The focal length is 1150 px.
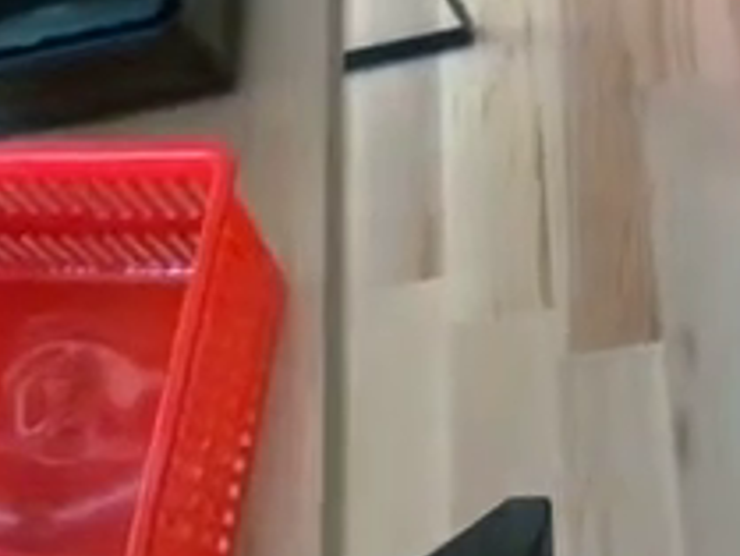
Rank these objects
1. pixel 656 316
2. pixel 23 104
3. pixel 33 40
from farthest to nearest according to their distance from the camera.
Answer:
pixel 656 316 > pixel 23 104 > pixel 33 40

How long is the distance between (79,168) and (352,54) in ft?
0.873

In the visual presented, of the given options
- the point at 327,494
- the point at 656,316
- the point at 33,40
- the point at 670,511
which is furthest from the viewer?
the point at 656,316

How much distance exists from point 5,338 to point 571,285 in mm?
212

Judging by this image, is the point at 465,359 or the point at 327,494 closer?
the point at 327,494

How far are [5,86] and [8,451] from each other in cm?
10.6

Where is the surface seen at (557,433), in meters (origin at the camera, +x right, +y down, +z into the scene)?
(0.074, 0.062, 0.451)

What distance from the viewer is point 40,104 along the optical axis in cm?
38.6

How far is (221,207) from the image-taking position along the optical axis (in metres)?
0.294

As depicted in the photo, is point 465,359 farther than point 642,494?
Yes

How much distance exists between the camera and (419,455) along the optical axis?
473mm

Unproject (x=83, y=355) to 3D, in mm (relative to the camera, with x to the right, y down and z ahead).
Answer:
(-81, 24, 368)

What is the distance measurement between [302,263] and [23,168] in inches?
2.97

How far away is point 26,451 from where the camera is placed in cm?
36.3

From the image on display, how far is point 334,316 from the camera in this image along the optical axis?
1.130 feet

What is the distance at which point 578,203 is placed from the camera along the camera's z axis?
48.8 cm

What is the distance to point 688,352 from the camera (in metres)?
0.441

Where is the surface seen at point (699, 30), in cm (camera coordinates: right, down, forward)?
(14.5, -11.0, 49.7)

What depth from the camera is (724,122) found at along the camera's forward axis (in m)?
0.474

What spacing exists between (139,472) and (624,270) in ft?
0.707

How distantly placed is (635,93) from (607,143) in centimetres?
2.7

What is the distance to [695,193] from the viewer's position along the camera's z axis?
1.530 ft
